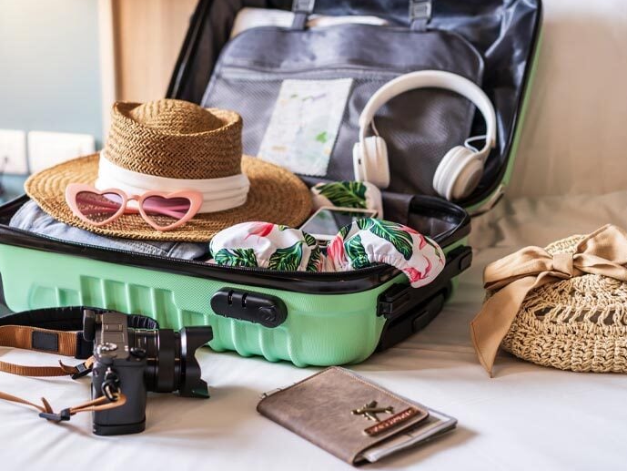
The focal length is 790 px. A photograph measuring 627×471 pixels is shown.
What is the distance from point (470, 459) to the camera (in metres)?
0.66

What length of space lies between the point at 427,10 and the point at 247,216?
0.49m

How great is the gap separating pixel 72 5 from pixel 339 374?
1065 millimetres

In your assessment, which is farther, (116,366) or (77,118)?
(77,118)

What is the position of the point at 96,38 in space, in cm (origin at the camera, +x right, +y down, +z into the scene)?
(-43, -38, 153)

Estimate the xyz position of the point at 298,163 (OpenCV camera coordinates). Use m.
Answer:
(-0.02, -0.11, 1.18)

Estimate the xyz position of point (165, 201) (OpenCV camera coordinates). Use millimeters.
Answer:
(-173, -39, 917)

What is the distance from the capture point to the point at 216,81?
1317 millimetres

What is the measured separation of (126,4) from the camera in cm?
152

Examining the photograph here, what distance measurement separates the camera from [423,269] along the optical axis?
815 millimetres

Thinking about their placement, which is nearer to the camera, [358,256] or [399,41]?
[358,256]

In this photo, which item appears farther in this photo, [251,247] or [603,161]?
[603,161]

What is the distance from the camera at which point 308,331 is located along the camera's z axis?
0.80 metres

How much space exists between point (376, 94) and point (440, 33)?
0.17m

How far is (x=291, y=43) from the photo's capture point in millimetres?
1286

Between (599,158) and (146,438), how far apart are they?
2.78 ft

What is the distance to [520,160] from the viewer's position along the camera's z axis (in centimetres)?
127

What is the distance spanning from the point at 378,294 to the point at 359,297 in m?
0.03

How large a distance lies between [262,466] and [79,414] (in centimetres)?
19

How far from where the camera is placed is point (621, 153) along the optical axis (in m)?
1.22

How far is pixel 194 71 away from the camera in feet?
4.45

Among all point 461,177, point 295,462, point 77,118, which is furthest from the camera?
point 77,118

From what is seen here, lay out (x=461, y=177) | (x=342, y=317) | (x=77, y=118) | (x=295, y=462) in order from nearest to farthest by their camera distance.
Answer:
(x=295, y=462) < (x=342, y=317) < (x=461, y=177) < (x=77, y=118)
